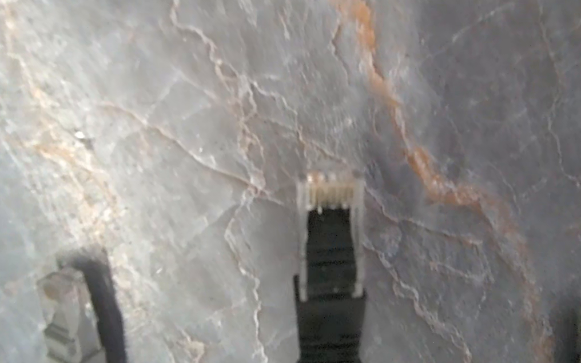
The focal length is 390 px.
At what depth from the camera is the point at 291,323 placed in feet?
0.43

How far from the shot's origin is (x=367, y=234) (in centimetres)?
12.4

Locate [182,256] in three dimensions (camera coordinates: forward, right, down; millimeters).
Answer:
(119, -31, 20)

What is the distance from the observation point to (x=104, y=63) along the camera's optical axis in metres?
0.10

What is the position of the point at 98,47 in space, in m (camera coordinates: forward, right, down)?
(0.100, -0.048, -0.032)

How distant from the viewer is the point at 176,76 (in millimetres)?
104

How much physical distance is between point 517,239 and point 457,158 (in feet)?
0.13

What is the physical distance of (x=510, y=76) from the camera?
0.11 m

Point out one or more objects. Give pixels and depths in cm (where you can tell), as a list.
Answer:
- tabletop [185, 98]: 10.6 cm
- plug [330, 239]

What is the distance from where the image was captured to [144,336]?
12.6 centimetres

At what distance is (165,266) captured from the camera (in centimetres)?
12.0

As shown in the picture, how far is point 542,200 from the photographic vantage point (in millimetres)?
127

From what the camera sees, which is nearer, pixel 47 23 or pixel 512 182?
pixel 47 23

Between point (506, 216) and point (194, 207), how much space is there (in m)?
0.10

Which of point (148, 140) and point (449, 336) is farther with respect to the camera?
point (449, 336)

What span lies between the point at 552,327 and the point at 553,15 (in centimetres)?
10.8

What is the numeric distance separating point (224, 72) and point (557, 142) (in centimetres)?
10.9
